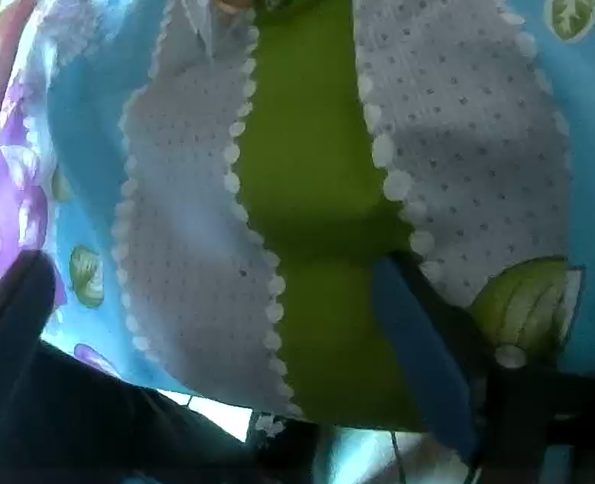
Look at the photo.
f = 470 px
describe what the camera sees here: A close view of a patterned cloth with green, grey dotted and blue bands edged in white dots, plus some fruit- or vegetable-like prints, with dark gripper fingers at the sides.
How far is point column 173, row 38 from me, looking through this camera? Roughly is fine. About 18 centimetres.
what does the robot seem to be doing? probably handling a patterned cloth
Depth of point column 310, row 318 from the viewer? Roughly is fine. 12 centimetres.
How far away does the point near column 559, row 83 sit from the point where this was shot? Roughly is fine. 9 centimetres.
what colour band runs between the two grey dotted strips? a green one
